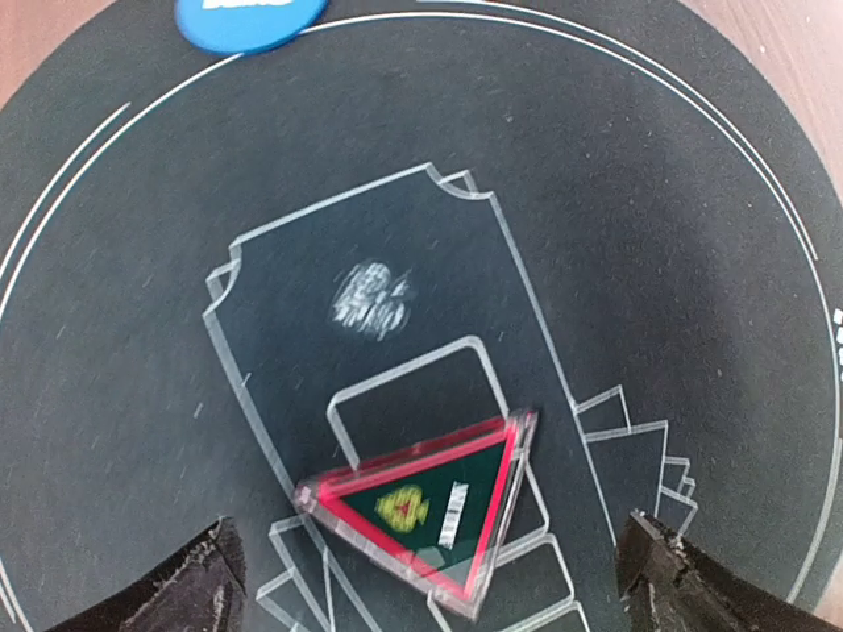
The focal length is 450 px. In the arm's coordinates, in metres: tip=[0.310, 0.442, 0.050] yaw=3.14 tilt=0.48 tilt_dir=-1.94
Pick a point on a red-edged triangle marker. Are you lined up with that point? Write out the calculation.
Red-edged triangle marker: at (426, 507)
Spot straight below the gripper: (418, 510)
Gap right in the image ≈ 0.002 m
Gap up in the image ≈ 0.000 m
Image right, in the arm's axes = (cos(yaw), sin(yaw)) = (cos(3.14), sin(3.14)) = (-1.000, 0.002)
Image up, in the arm's axes = (-sin(yaw), cos(yaw)) = (-0.002, -1.000)
Move = gap right × image right + gap up × image up = 0.002 × (-1.000, 0.002) + 0.000 × (-0.002, -1.000) = (-0.002, 0.000) m
New position = tip + move = (0.310, 0.442) + (-0.002, 0.000) = (0.308, 0.442) m
Distance to move = √((-0.002)² + 0.000²) = 0.002 m
Lined up (within 0.02 m)? 0.002 < 0.02, so yes
